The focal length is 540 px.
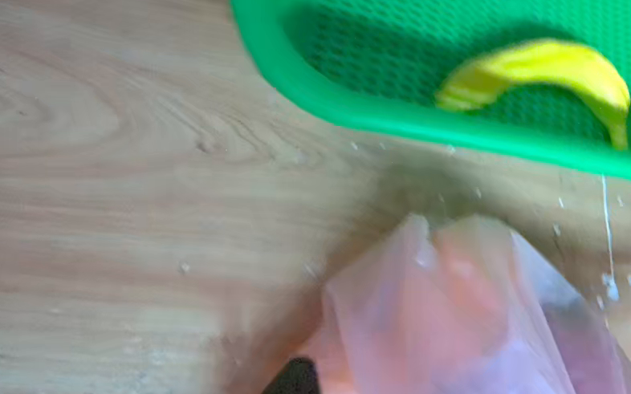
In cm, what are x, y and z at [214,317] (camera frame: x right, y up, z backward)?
(-4.4, -5.3, -31.9)

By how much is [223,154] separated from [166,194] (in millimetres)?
32

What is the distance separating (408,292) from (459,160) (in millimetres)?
127

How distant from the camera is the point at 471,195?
35.2 cm

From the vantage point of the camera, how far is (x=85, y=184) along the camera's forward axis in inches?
12.52

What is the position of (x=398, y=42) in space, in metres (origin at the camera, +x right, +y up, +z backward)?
(0.053, 0.095, -0.352)

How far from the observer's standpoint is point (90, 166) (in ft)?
1.05

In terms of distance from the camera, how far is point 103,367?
30.9 cm

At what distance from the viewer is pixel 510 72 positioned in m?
0.33

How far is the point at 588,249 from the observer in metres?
0.36

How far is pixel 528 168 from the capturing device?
36.2 centimetres

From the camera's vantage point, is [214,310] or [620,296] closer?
[214,310]

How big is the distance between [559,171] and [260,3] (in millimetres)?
240

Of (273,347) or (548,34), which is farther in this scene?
(548,34)

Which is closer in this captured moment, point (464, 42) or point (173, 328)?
point (173, 328)

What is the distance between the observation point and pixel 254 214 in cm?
32.9

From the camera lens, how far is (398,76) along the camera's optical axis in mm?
348

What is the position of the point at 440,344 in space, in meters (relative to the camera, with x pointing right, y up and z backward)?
(0.053, -0.057, -0.234)

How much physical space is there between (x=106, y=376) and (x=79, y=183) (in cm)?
8.5

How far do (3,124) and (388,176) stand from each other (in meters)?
0.19

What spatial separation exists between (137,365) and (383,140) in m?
0.16
